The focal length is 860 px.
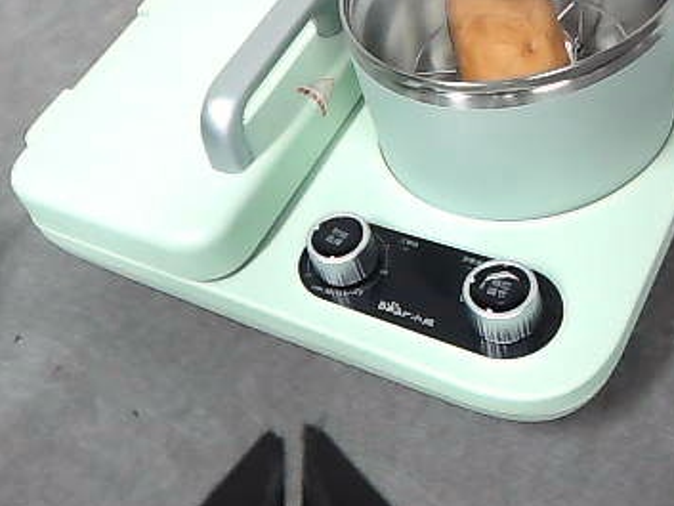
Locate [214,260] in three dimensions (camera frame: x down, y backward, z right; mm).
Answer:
(4, -440, -63)

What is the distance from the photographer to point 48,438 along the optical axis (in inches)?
19.04

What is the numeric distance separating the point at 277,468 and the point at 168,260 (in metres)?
0.343

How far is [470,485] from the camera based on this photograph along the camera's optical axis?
0.411 meters

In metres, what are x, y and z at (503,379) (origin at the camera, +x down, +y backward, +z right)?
(0.055, -0.380, 0.072)

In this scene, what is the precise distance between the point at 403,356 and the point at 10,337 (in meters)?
0.275

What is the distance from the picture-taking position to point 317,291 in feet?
1.407

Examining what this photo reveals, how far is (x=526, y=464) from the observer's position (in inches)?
16.16

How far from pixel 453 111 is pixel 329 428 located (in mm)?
175

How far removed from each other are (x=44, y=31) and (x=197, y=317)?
37.2cm

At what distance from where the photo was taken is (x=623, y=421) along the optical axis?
413 mm

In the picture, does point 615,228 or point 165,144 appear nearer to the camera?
point 615,228

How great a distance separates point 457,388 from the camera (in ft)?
1.271

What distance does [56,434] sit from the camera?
484mm

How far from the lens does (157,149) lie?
474 millimetres

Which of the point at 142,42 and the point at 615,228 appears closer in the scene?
the point at 615,228

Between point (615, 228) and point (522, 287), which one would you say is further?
point (615, 228)
